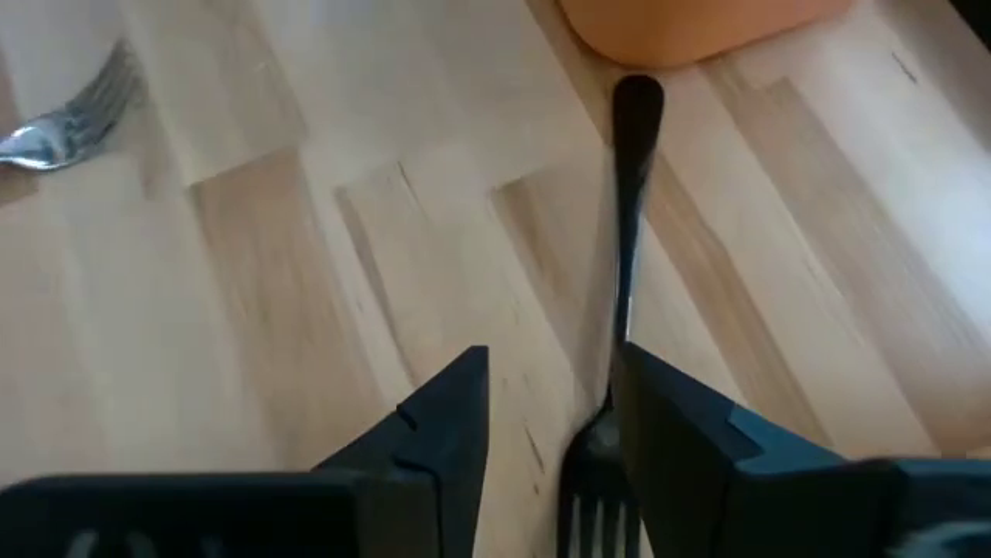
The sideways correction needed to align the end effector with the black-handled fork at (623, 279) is 1 in to the right.
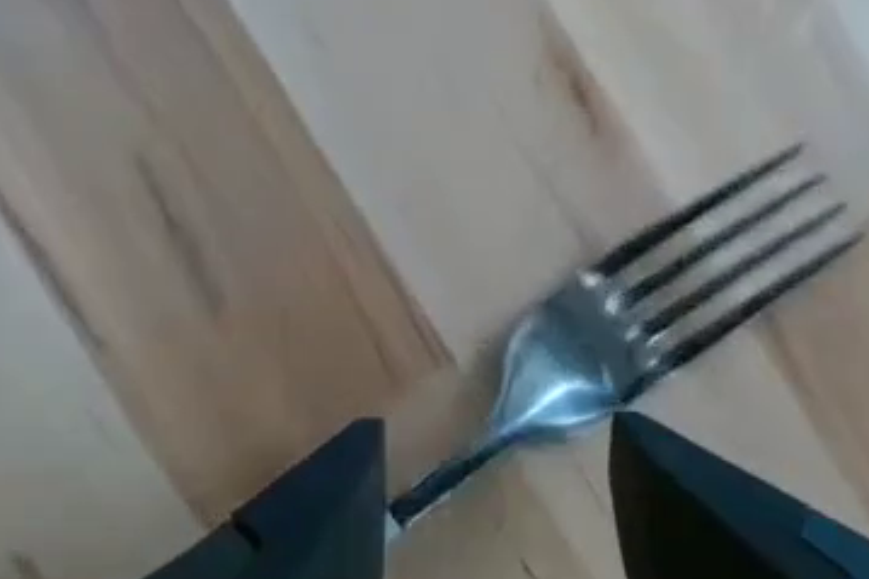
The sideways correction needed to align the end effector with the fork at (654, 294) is 1 in to the right.
